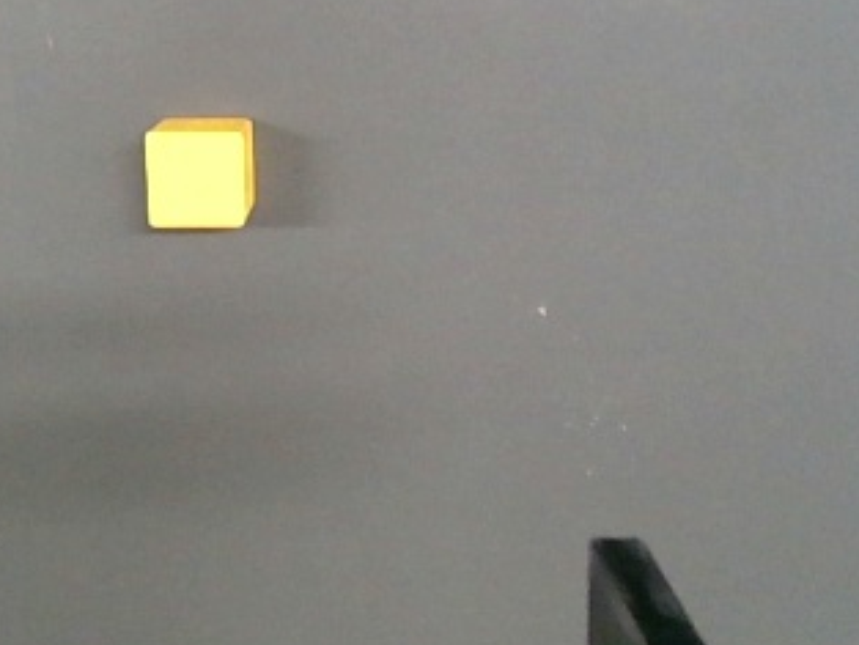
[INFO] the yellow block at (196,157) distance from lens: 52.3 cm.
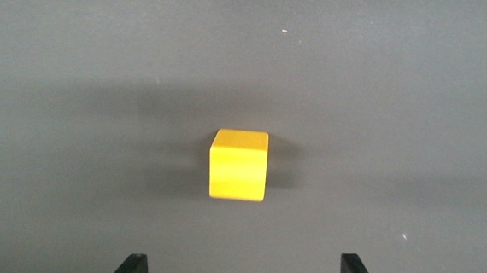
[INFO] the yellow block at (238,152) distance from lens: 27.1 cm.
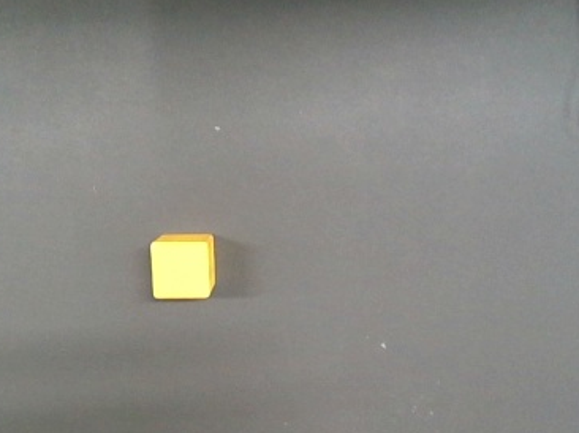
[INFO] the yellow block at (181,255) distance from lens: 51.4 cm.
